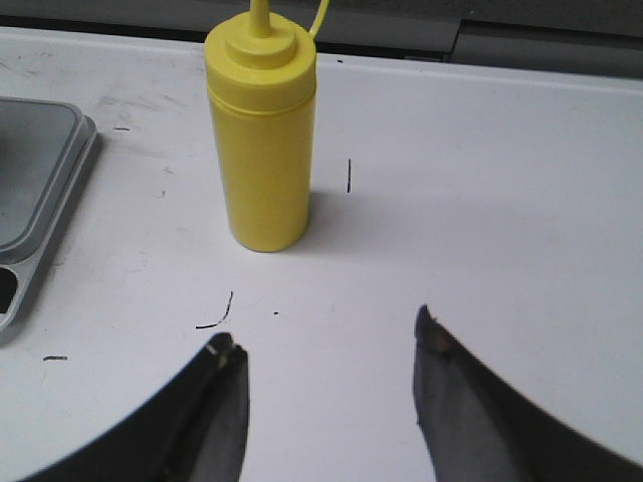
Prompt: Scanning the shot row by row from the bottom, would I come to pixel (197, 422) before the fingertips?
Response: Yes.

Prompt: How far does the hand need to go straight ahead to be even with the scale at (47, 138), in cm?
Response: About 28.6 centimetres, forward only.

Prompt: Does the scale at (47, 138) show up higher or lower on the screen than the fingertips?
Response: The scale at (47, 138) is higher in the frame.

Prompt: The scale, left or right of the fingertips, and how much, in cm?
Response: 21.4 centimetres to the left or so.

